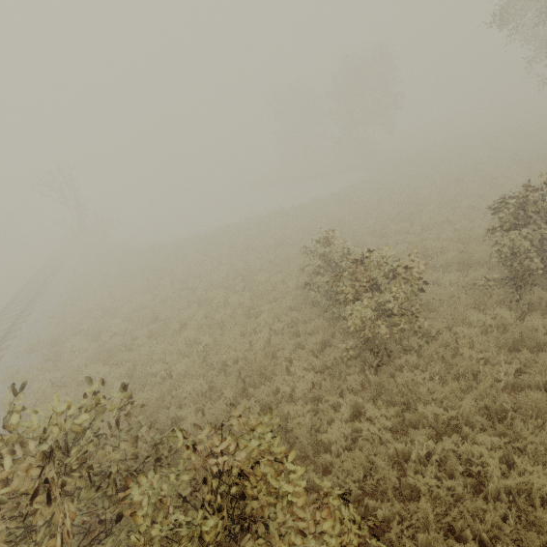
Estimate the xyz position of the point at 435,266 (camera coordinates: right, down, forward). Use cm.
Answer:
(572, -27, 1106)

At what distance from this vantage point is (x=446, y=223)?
13.6 m

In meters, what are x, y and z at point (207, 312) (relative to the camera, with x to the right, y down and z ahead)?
(-2.61, 1.52, 12.06)

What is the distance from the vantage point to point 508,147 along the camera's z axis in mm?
22639

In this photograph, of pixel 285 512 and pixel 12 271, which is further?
pixel 12 271

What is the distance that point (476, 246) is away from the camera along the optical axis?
10830 mm

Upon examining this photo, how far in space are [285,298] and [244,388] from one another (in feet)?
13.6

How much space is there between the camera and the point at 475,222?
1303 centimetres

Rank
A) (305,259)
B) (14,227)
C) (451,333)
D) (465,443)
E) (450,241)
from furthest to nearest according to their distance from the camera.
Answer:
(14,227) > (450,241) > (305,259) > (451,333) > (465,443)

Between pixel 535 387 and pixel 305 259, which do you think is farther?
pixel 305 259

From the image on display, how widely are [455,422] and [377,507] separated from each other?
6.58ft

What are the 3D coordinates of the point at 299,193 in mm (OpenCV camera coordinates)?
(2627, -8397, 32386)

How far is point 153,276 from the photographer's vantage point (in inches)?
715

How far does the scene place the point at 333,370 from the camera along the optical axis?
7.66 meters

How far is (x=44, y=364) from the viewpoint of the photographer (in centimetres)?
1098

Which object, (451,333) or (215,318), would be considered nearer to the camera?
(451,333)

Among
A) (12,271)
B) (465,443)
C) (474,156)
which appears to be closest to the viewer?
(465,443)

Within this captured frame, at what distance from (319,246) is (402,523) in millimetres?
6970

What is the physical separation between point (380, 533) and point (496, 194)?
15825mm

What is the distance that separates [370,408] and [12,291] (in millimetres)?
28268

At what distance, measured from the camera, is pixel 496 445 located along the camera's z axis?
16.7 feet

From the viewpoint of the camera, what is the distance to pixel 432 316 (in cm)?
850
